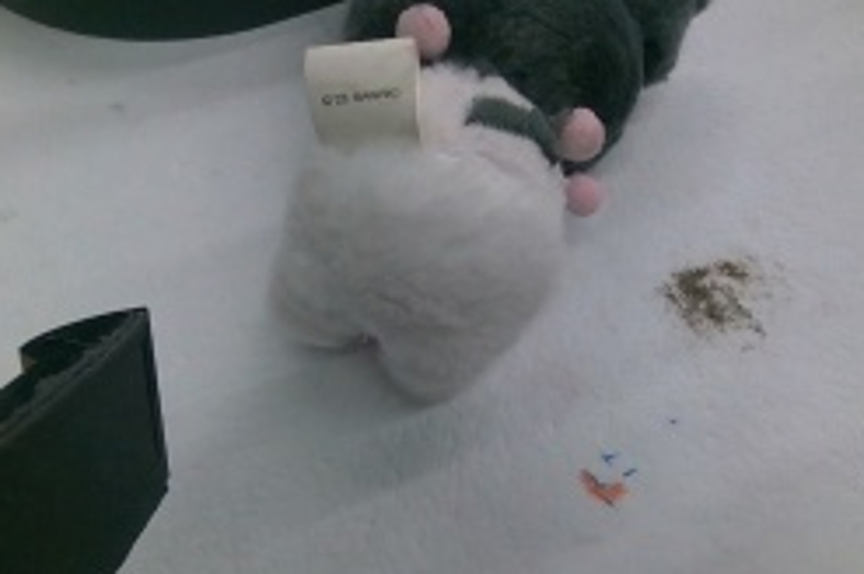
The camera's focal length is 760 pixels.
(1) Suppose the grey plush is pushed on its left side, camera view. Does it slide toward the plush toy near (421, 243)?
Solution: No.
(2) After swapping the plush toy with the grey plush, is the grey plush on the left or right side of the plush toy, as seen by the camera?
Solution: Left.
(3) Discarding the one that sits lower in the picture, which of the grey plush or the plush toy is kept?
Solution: The grey plush.
